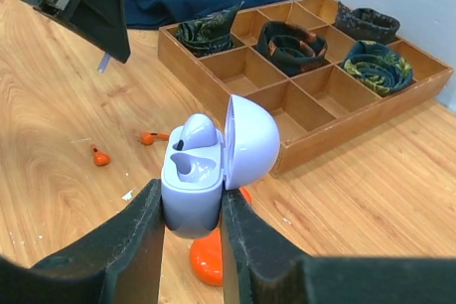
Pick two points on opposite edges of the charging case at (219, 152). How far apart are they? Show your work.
Real size ~ 4.6 cm
Opposite edges: (164, 210), (262, 108)
Size in the image = sqrt((262 - 164)**2 + (210 - 108)**2) = 141 px
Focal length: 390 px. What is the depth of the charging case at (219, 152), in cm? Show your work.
Distance from the camera = focal length * real size / size in the image = 390 * 4.6 / 141 = 12.7 cm
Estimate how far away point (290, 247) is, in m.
0.085
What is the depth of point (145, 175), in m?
0.403
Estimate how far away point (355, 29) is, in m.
0.577
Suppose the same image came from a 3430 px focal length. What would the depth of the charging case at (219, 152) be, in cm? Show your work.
Distance from the camera = focal length * real size / size in the image = 3430 * 4.6 / 141 = 111.9 cm
